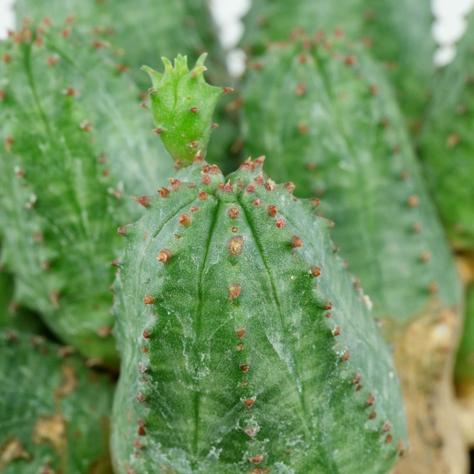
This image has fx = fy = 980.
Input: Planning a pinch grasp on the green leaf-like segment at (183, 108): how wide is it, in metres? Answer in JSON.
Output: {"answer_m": 0.009}
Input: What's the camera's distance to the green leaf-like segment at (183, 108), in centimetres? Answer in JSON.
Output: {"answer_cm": 10.6}
